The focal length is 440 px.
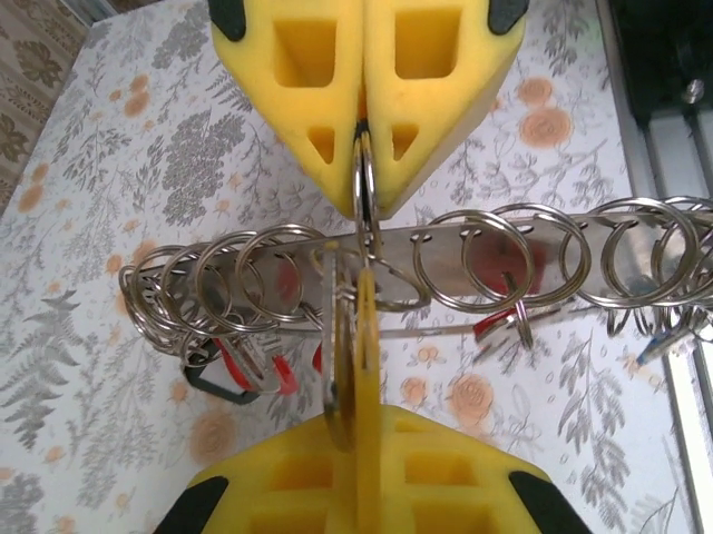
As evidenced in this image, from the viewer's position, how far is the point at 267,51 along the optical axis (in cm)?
7.3

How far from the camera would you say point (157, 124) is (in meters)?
0.527

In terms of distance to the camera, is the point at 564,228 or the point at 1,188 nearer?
the point at 564,228

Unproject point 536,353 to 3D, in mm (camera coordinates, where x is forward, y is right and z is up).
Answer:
(283, 115, -56)

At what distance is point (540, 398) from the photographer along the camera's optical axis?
0.890 feet

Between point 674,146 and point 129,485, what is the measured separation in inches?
19.14

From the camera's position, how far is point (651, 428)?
0.809 ft

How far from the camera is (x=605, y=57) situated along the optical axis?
0.356 metres

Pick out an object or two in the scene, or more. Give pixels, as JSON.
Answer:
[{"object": "ring", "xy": [361, 184]}, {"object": "yellow key", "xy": [365, 335]}, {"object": "keyring", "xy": [602, 261]}]

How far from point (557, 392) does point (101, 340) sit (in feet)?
1.306

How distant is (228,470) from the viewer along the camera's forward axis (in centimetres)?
6.5

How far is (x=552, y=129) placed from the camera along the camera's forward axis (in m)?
0.346

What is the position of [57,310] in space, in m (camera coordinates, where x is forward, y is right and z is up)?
(0.451, -0.318, -0.045)

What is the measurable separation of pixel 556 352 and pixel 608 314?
4.0 centimetres

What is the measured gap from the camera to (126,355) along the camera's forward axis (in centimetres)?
39.6

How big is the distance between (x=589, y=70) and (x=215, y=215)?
0.360 m

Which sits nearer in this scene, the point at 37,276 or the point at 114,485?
the point at 114,485

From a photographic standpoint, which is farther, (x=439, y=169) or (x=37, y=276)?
(x=37, y=276)
